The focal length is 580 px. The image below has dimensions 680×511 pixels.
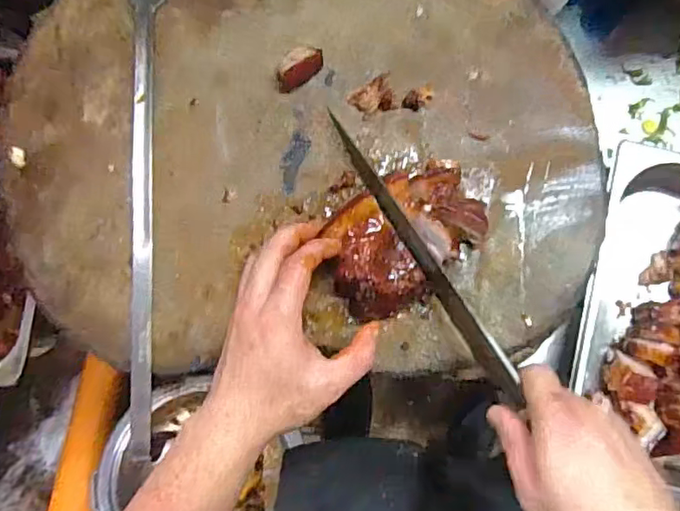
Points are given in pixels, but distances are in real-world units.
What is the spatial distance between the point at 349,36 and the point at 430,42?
68 mm

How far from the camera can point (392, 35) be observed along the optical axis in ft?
1.590

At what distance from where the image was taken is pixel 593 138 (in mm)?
456

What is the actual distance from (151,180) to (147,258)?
0.062 m

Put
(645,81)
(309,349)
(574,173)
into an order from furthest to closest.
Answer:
(645,81) → (574,173) → (309,349)

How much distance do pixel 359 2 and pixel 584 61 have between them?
0.318 m

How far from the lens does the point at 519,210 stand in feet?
1.497

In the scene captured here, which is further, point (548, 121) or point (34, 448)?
point (34, 448)

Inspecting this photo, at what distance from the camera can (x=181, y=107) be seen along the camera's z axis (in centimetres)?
48.9

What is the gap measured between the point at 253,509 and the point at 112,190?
3.028ft

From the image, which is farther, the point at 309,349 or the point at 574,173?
the point at 574,173

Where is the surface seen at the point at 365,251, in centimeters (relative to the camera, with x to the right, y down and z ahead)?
(2.1, -0.4, 43.1)

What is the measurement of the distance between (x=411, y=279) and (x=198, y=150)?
20.4cm

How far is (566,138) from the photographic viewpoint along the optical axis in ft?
1.508

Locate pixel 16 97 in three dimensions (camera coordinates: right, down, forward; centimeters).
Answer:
(-25.6, -12.7, 49.5)

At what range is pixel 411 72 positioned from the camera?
479 mm

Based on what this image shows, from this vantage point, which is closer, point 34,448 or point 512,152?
point 512,152

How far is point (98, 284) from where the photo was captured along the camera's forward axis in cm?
47.4

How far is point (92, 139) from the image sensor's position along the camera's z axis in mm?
495

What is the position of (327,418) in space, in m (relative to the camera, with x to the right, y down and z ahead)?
(-0.021, 0.359, 1.317)

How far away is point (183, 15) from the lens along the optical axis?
19.69 inches

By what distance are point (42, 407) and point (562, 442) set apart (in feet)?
4.318

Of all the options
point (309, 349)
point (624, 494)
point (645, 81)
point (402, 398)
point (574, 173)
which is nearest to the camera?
point (624, 494)
